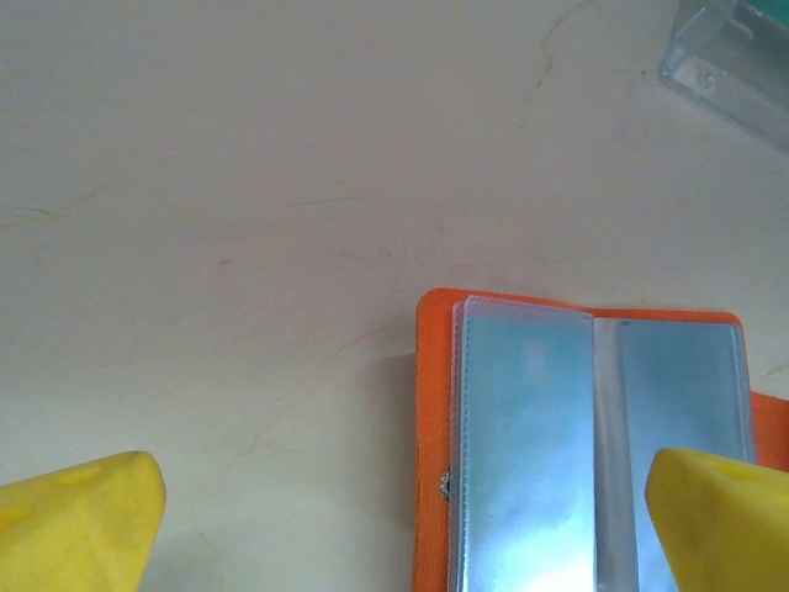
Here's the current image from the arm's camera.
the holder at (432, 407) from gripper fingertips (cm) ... 3.2
